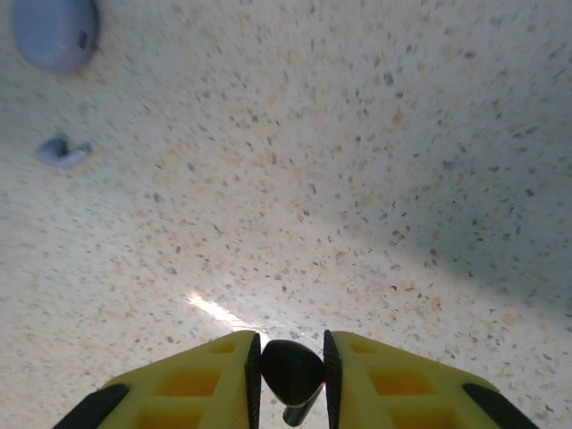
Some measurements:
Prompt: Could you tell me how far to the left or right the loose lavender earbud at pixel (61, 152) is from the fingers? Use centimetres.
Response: left by 13.2 centimetres

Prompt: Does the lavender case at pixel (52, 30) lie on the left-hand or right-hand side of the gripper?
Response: left

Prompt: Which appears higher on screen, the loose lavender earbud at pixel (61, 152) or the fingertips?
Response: the loose lavender earbud at pixel (61, 152)

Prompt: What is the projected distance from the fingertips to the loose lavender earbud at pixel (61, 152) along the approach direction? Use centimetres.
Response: 12.7 centimetres

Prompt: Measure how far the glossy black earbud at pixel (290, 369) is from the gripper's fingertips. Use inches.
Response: 0.3 inches

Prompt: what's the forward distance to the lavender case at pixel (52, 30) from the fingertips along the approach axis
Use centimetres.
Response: 13.2 centimetres

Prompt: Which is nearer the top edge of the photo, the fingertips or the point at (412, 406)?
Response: the fingertips

